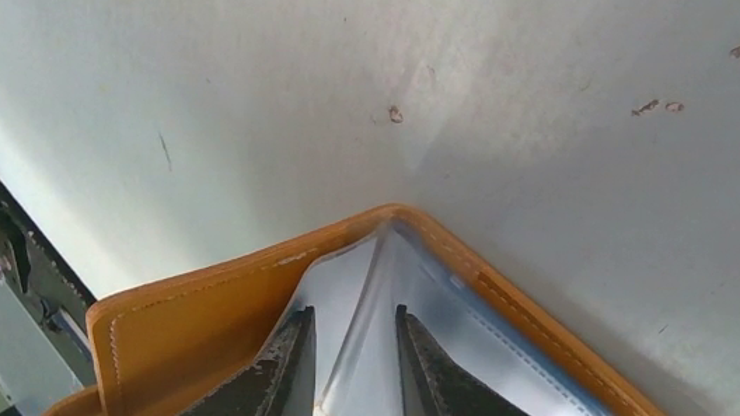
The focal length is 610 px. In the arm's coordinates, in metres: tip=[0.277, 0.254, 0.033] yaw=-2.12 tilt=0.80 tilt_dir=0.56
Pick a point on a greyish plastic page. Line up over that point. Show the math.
Greyish plastic page: at (381, 275)
Where the gripper would land: (377, 305)
Gap right in the image ≈ -0.002 m
Gap up in the image ≈ 0.007 m
Image right, in the arm's axes = (cos(yaw), sin(yaw)) = (cos(-2.12), sin(-2.12)) = (-0.522, -0.853)
Image up, in the arm's axes = (-sin(yaw), cos(yaw)) = (0.853, -0.522)
Move = gap right × image right + gap up × image up = -0.002 × (-0.522, -0.853) + 0.007 × (0.853, -0.522) = (0.007, -0.002) m
Target = tip + move = (0.277, 0.254) + (0.007, -0.002) = (0.284, 0.252) m
Length of the move = √(0.007² + (-0.002)²) = 0.007 m
Already lined up (within 0.02 m)? 0.007 < 0.02, so yes
